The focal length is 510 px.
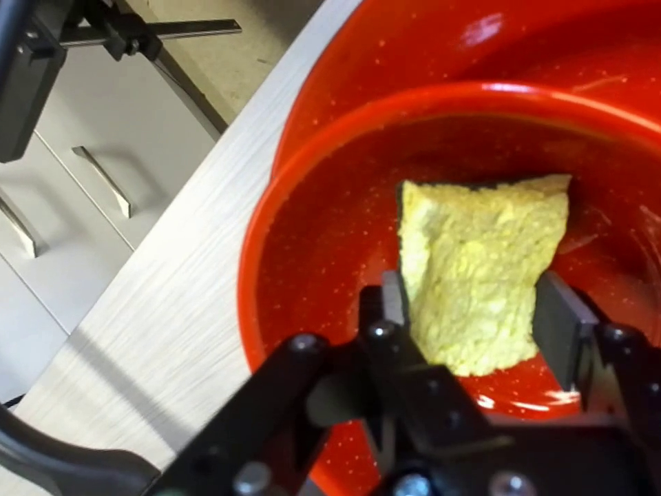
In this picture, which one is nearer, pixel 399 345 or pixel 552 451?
pixel 552 451

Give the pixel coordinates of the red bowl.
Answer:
[318,228]

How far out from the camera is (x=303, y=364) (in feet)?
0.372

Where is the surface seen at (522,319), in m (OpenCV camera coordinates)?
(0.063, 0.024, 0.162)

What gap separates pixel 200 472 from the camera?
8.6cm

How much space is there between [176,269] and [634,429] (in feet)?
0.749

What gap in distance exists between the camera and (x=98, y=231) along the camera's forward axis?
101.2 cm

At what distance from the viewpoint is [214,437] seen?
9.4 centimetres

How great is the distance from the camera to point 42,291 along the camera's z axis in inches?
35.41

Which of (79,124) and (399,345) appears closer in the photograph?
(399,345)

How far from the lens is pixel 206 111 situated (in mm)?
1386

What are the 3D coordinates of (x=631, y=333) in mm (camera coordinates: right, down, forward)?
(76, 21, 121)

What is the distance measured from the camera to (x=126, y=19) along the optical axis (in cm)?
47.2

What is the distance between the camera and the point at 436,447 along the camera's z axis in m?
0.082

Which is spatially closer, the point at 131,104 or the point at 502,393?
the point at 502,393

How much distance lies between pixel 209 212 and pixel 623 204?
6.77 inches

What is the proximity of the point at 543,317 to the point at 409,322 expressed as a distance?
0.157ft

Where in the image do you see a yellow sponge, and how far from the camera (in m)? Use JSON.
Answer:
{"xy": [490, 233], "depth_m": 0.152}

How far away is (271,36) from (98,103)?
42.7cm
